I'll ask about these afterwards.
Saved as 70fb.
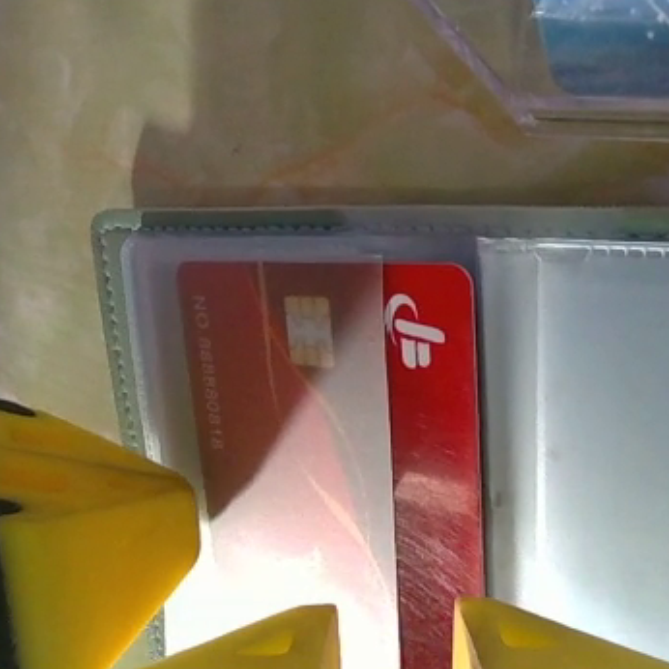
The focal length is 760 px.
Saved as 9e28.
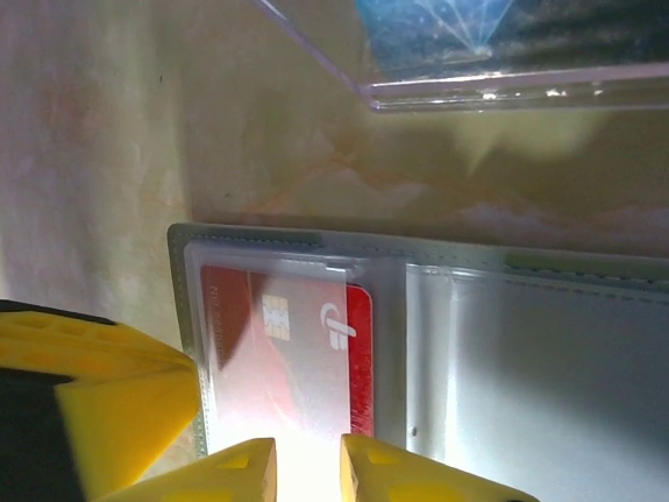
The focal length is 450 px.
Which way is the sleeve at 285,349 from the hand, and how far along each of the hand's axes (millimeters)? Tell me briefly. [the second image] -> 6 mm to the left, 6 mm up and 31 mm forward to reach the sleeve at 285,349.
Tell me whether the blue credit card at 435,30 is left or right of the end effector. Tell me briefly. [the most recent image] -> Easy: right.
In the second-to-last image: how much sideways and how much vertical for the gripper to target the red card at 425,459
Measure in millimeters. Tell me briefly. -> Go 5 mm to the right and 10 mm up.
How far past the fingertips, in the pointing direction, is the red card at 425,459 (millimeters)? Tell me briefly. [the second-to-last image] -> The red card at 425,459 is 24 mm ahead.
